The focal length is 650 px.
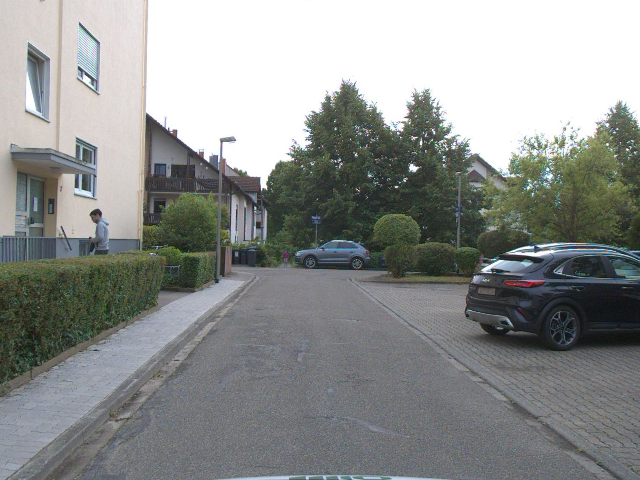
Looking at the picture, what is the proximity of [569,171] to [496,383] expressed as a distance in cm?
1903

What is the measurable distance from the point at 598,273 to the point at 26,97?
1138 cm

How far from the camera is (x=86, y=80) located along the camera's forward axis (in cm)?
1710

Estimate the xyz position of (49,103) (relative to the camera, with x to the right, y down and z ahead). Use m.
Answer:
(-6.09, -2.93, 14.41)

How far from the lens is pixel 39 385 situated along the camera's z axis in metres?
6.30

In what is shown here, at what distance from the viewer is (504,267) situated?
10924mm

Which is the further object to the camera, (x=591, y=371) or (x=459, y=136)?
(x=459, y=136)

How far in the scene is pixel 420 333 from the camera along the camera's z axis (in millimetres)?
11321

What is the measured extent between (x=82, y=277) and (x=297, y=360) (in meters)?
2.79

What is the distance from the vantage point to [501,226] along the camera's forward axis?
29.5 m

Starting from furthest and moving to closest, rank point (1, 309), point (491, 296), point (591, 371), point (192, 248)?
point (192, 248), point (491, 296), point (591, 371), point (1, 309)

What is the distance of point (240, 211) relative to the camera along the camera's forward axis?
62285 mm

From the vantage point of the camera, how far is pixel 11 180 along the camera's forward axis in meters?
12.4

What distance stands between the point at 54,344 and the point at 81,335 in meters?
1.20

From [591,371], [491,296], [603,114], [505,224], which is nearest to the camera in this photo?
[591,371]

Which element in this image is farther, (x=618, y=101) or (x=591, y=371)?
(x=618, y=101)

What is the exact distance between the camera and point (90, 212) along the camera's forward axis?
56.7 ft

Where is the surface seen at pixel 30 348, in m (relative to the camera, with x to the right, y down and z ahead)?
(-2.91, 1.04, 6.43)

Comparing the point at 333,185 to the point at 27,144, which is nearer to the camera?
the point at 27,144

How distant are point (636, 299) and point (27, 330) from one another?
874cm

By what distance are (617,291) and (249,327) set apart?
5930 millimetres

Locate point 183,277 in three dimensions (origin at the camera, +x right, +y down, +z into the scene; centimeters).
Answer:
(-362, 94, 1706)

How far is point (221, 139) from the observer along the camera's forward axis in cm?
2090
